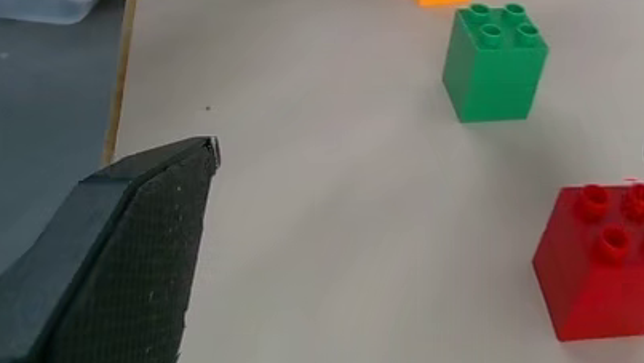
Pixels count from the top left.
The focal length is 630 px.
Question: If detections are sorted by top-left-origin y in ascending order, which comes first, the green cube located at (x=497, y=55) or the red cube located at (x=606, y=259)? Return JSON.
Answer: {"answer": "the green cube"}

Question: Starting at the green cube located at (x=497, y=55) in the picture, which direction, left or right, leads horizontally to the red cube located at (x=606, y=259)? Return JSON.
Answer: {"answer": "right"}

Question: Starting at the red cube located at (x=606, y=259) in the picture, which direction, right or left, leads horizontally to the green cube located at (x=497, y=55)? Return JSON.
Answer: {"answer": "left"}

